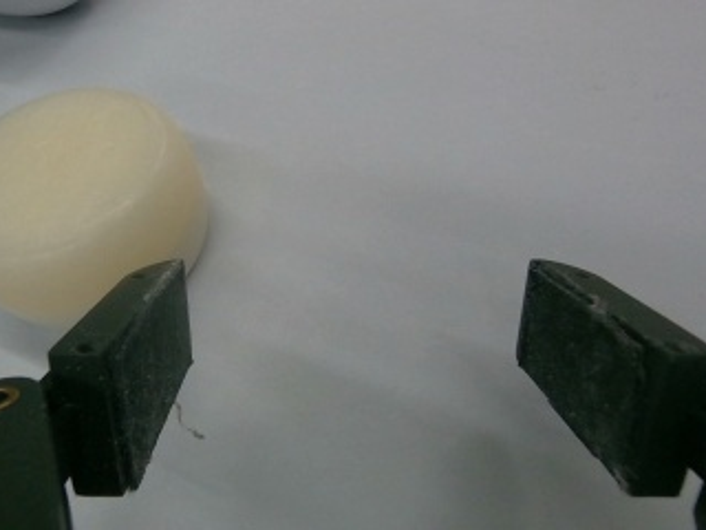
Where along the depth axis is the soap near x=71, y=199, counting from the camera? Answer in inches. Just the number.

4.2

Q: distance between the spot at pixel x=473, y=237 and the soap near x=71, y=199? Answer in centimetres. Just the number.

10.2

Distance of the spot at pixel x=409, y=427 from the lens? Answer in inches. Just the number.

4.3

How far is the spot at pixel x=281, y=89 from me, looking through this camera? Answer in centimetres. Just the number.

17.5

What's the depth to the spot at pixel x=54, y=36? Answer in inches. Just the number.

8.2

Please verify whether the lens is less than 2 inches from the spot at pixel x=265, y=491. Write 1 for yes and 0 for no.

0

